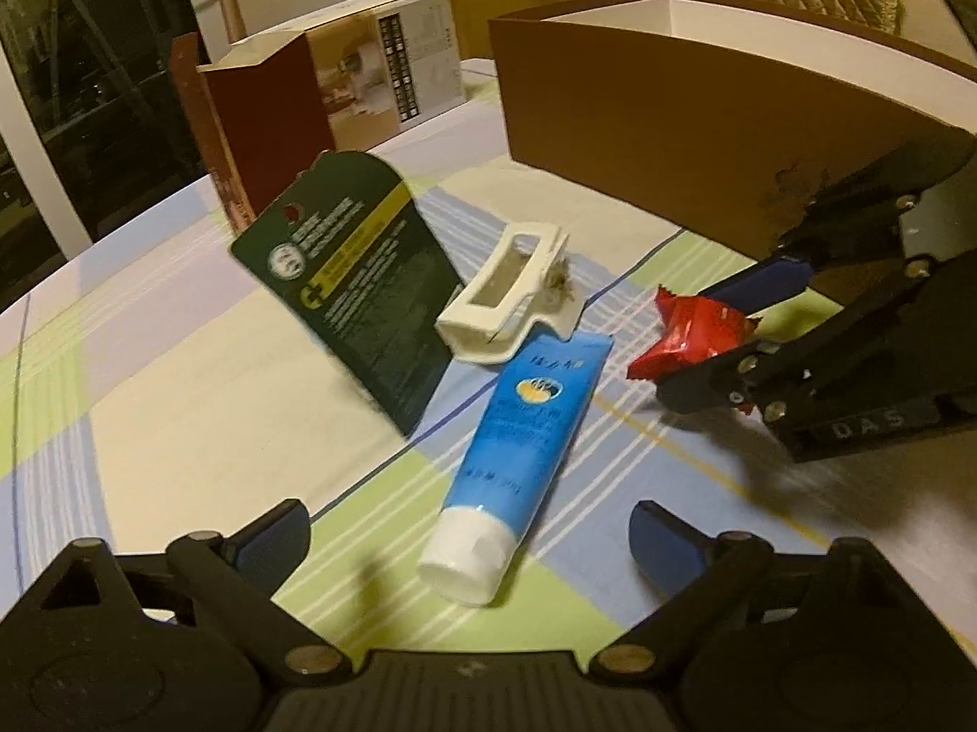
- If I crop a thin strip at a time from the right side, which of the red packet @ (703, 329) or the dark green card @ (344, 244) stays in the picture longer?
= the dark green card
- Counting sideways only, which of the blue tube or the dark green card @ (344, 244) sits farther from the right side of the frame?
= the dark green card
- Which side of the red packet @ (703, 329), right or left, should a spoon go if it must sit between the red packet @ (703, 329) and the cream plastic clip in the picture?
= left
